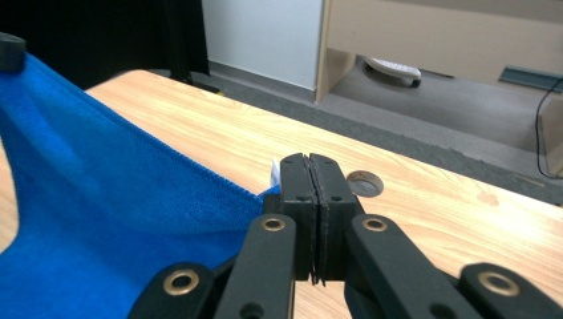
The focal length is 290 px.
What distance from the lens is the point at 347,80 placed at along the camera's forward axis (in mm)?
1885

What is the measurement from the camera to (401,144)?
138.1 centimetres

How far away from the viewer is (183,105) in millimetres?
528

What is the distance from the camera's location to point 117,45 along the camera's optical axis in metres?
1.482

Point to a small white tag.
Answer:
(275,174)

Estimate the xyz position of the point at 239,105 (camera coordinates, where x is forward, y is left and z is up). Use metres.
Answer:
(0.527, 0.075, 0.098)

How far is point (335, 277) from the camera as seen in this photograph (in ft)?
0.256

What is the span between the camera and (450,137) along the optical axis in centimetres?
142.4

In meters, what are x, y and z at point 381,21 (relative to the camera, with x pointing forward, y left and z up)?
(1.283, -0.451, 0.613)

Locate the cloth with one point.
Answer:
(100, 214)

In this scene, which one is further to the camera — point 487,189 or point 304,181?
point 487,189

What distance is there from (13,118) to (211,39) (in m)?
1.777

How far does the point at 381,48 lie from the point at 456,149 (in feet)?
1.941

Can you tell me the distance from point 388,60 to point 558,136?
2.643 feet

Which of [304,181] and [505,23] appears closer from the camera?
[304,181]

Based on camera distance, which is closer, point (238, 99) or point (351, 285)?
point (351, 285)

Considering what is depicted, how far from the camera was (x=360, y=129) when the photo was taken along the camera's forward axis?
4.832 feet

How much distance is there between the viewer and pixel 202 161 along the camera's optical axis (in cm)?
41.5

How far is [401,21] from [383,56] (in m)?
0.170
